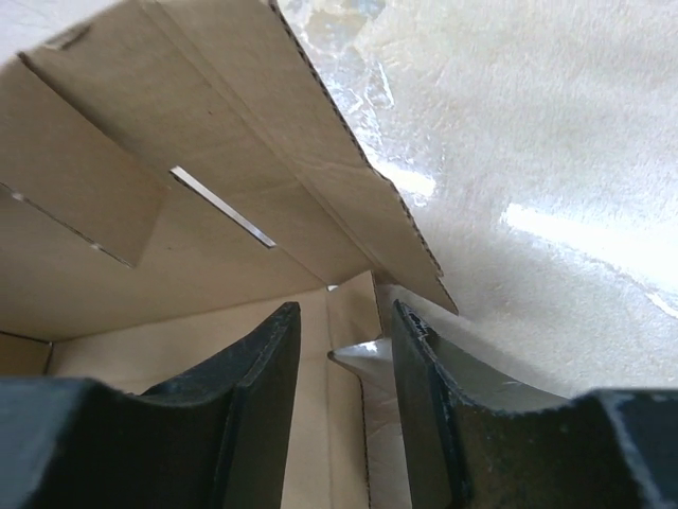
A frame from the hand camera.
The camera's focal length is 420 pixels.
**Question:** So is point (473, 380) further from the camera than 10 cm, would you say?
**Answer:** no

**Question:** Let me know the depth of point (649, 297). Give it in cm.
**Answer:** roughly 13.9 cm

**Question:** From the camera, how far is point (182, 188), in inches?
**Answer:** roughly 4.6 in

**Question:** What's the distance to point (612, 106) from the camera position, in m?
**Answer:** roughly 0.145 m

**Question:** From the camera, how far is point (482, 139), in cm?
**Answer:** roughly 16.2 cm

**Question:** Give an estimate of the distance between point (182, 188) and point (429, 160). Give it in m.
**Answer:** roughly 0.099 m

